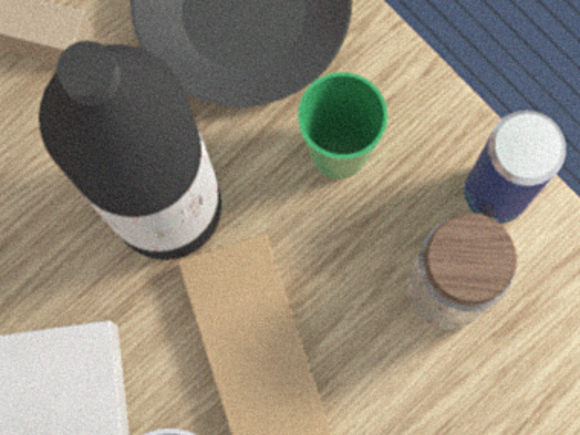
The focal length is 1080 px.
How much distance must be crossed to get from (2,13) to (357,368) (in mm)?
393

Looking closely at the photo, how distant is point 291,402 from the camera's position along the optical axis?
32.01 inches

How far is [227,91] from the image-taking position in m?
0.87

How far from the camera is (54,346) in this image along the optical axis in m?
0.81

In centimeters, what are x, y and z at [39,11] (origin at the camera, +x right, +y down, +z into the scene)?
(-19.6, -16.1, 86.4)

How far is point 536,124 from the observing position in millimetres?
739

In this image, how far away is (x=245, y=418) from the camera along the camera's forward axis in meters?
0.81

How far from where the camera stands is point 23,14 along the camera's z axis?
34.00 inches

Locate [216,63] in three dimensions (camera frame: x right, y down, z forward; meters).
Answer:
(-0.060, -0.125, 0.891)

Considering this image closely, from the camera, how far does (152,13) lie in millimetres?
888

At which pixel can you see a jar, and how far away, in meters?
[461, 270], 0.722 meters

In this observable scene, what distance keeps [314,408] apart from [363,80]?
0.810 feet

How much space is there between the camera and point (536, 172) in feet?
2.40

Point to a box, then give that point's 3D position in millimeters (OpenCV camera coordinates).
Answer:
(17,399), at (-202, 135, 805)
